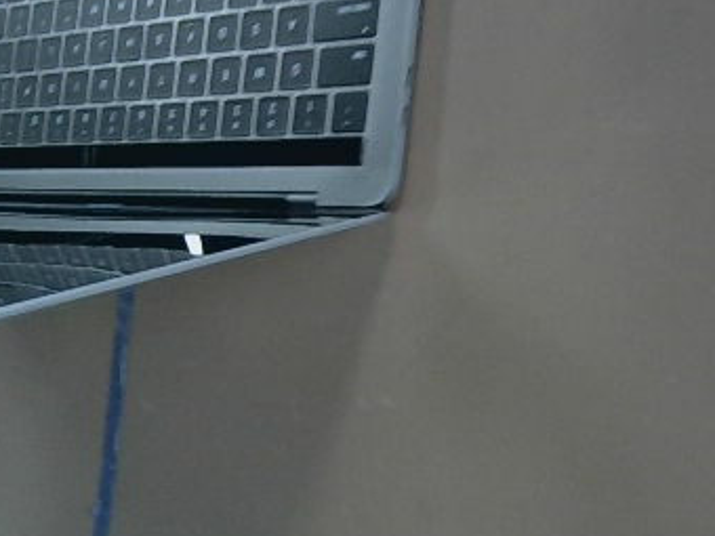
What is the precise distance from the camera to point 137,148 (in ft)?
1.427

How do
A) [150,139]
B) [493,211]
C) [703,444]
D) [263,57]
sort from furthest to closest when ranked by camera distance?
[150,139] > [263,57] > [493,211] > [703,444]

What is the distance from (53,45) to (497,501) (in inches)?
12.32

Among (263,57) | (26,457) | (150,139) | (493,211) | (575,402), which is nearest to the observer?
(575,402)

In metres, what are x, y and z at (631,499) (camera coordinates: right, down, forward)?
(0.085, 0.071, 0.297)

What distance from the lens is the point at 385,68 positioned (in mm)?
363

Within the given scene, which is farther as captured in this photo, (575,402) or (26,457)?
(26,457)

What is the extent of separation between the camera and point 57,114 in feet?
1.545

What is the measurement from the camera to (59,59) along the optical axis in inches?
18.73

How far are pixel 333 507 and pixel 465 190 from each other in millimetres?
127

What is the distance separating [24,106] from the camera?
488mm

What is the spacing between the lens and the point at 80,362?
1.483 feet

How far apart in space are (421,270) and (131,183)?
0.506ft

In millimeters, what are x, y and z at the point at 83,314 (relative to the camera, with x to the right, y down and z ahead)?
(-128, 22, 455)

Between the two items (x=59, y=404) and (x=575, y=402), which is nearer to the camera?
(x=575, y=402)

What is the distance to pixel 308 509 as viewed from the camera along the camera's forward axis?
36.7 cm

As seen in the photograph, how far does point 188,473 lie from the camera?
40.4 cm

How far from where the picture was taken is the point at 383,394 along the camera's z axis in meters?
0.354

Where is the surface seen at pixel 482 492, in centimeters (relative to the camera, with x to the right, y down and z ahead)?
(4.2, 7.6, 32.7)

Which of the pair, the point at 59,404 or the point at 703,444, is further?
the point at 59,404

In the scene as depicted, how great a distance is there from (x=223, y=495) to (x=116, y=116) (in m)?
0.178

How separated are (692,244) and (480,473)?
0.103 m

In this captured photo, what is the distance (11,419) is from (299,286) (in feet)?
0.602
